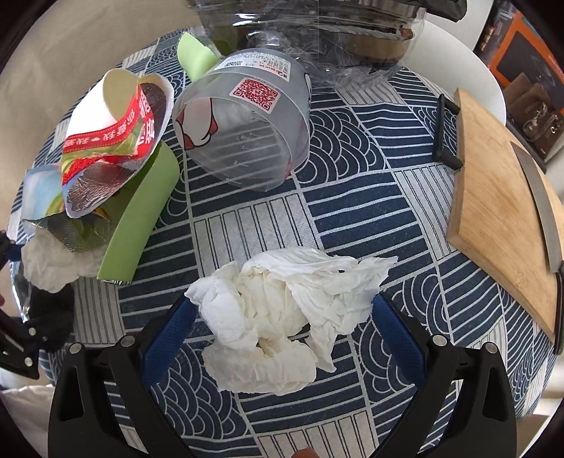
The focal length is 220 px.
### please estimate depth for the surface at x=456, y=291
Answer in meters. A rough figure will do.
0.11 meters

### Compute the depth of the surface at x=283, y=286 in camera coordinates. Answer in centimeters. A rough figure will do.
10 centimeters

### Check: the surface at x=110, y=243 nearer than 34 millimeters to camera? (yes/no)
No

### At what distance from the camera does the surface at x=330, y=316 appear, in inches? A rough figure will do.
4 inches

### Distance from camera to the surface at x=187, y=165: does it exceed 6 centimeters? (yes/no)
Yes

